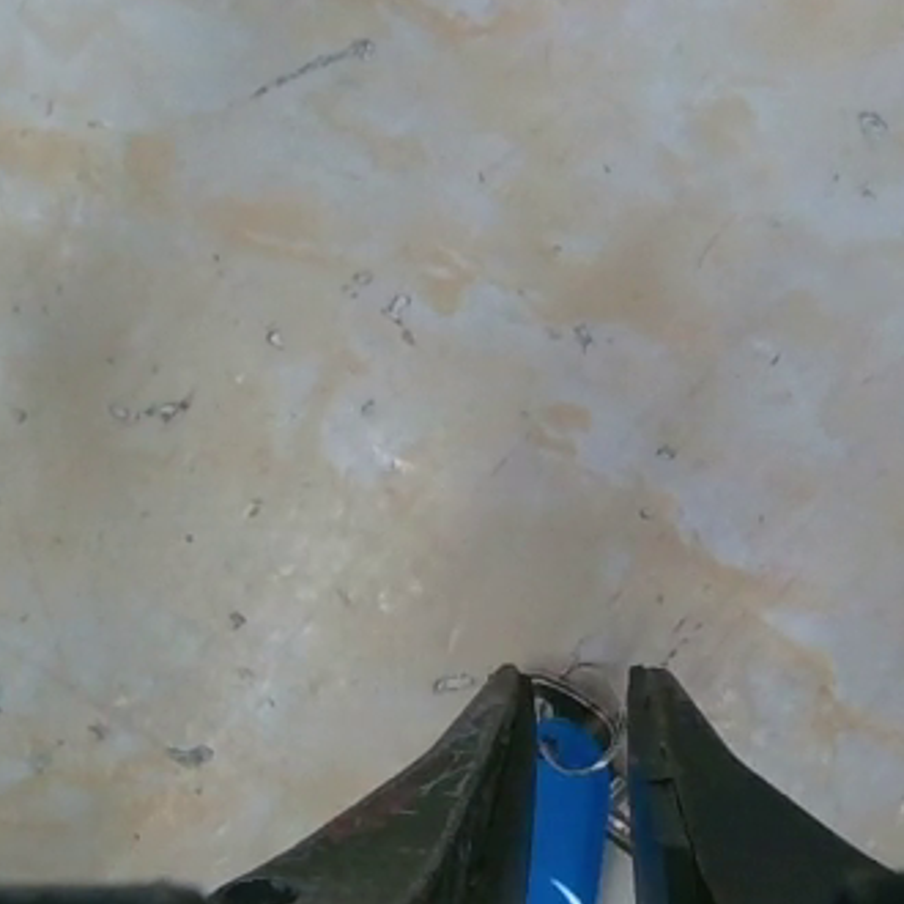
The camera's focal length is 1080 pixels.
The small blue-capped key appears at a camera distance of 6.6 inches.
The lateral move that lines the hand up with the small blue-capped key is 0.1 inches to the left.
